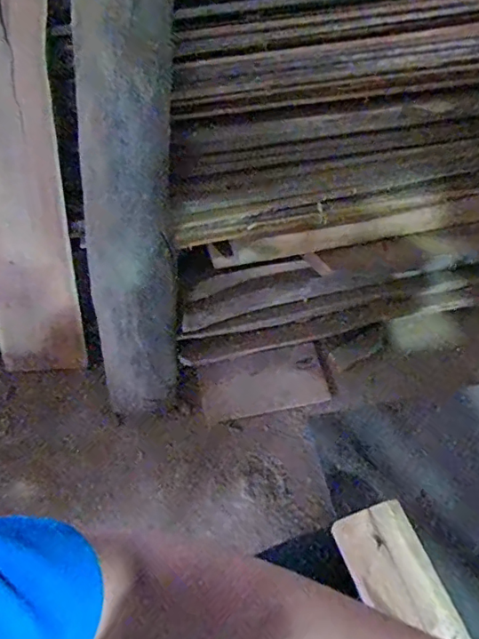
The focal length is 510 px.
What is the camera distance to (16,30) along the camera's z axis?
1.030 metres

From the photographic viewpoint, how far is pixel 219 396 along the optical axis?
4.622 ft

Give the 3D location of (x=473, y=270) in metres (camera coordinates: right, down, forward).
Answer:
(0.656, -0.139, 1.458)

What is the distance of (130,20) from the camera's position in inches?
39.73

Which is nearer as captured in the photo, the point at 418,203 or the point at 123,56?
the point at 123,56

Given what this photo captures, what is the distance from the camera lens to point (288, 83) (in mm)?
1255

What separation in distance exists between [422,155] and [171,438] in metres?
1.028

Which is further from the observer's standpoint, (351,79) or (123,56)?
(351,79)

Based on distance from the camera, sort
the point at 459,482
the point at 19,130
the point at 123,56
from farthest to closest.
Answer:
the point at 19,130 → the point at 123,56 → the point at 459,482

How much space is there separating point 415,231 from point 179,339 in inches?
27.94

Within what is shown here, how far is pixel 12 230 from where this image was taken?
1.331 metres

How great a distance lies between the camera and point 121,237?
125.5 centimetres

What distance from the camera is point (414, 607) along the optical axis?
0.482 m

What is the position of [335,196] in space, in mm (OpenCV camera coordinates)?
(258, -331, 1364)

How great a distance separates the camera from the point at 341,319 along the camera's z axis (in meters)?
1.450

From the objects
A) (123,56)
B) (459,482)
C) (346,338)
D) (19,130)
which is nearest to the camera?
(459,482)

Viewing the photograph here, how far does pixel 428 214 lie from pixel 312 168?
13.82 inches

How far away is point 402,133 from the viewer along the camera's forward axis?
135.7 cm

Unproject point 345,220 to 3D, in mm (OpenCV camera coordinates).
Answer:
(284, -267, 1372)

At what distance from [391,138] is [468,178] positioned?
242 mm

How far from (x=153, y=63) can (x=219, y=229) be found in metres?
0.424

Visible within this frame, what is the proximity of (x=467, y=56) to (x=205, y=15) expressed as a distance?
68.7 centimetres

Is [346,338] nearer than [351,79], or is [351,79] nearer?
[351,79]
